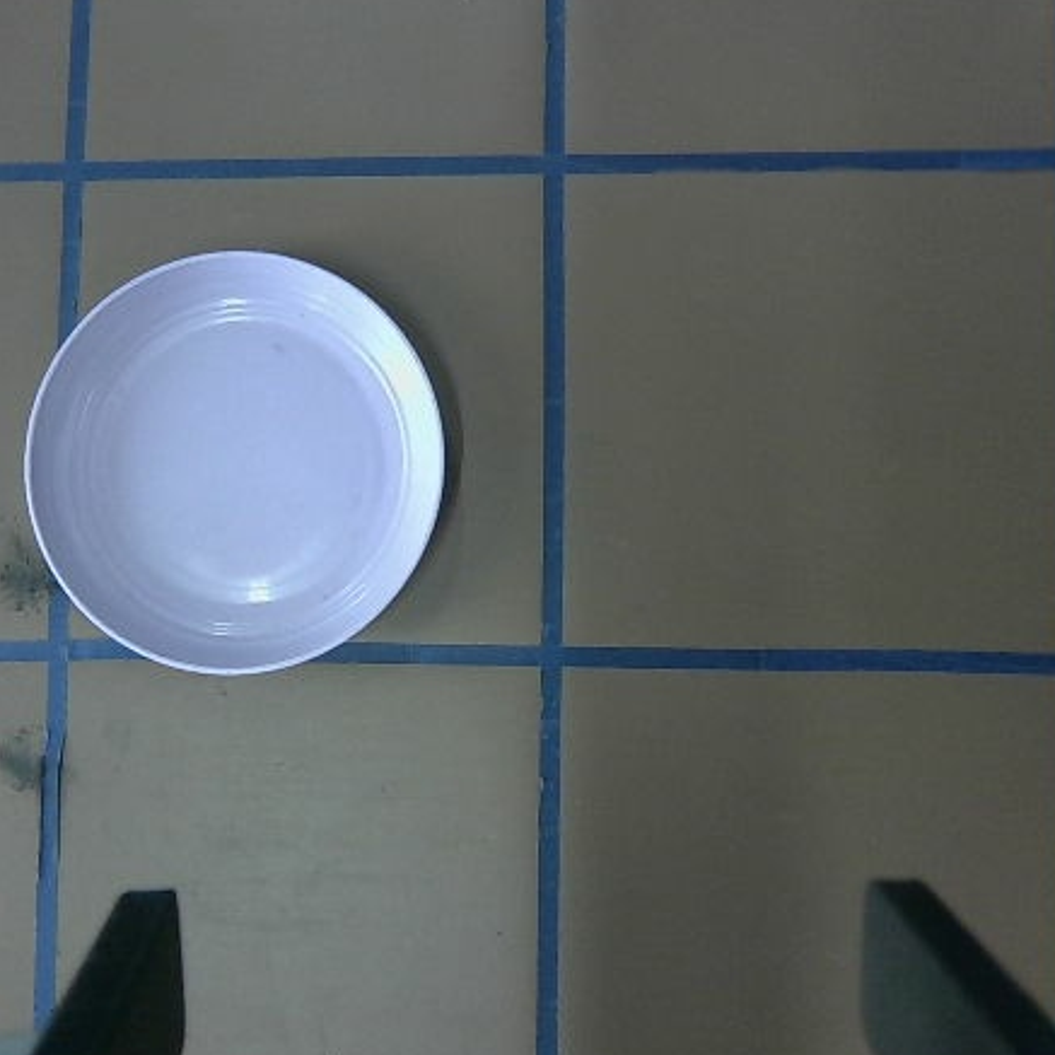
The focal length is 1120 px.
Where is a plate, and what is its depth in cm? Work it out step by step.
Location: (235, 452)
Edges: (234, 252), (234, 672)
Apparent span = 672 - 252 = 420 px
True span ≈ 19.3 cm
Distance = focal length * true span / apparent span = 1120 * 19.3 / 420 = 51.5 cm
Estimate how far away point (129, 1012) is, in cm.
12.0
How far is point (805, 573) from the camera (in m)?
0.52
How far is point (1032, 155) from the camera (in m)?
0.52
